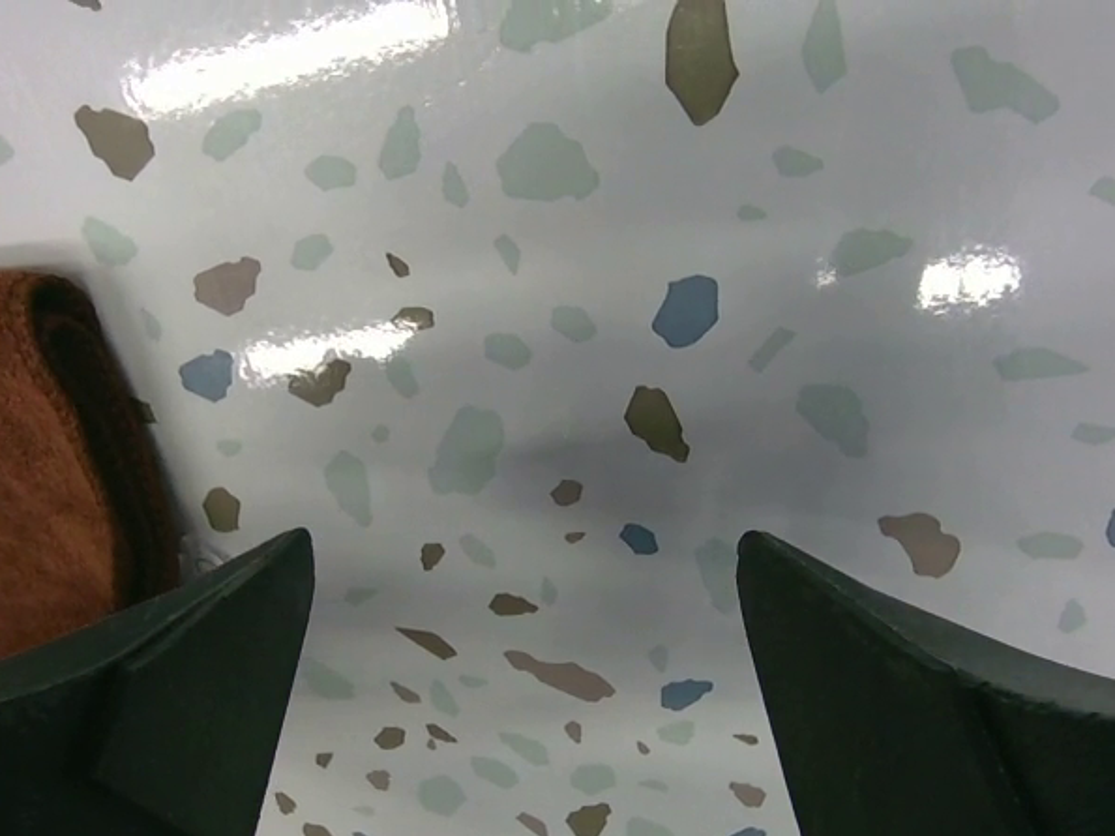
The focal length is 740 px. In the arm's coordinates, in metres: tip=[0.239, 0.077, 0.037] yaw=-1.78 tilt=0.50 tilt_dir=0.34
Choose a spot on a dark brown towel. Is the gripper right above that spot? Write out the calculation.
Dark brown towel: at (42, 533)
Going straight down, the gripper lands at: (560, 483)
Offset right in the image ≈ -0.154 m
Offset up in the image ≈ -0.032 m
Image right, in the arm's axes = (cos(yaw), sin(yaw)) = (cos(-1.78), sin(-1.78)) = (-0.208, -0.978)
Image up, in the arm's axes = (-sin(yaw), cos(yaw)) = (0.978, -0.208)
Move = offset right × image right + offset up × image up = -0.154 × (-0.208, -0.978) + (-0.032) × (0.978, -0.208) = (0.001, 0.157) m
Goal = tip + move = (0.239, 0.077) + (0.001, 0.157) = (0.240, 0.234) m
Length of the move = √(0.001² + 0.157²) = 0.157 m
Lined up (within 0.02 m)? 0.157 ≥ 0.02, so no
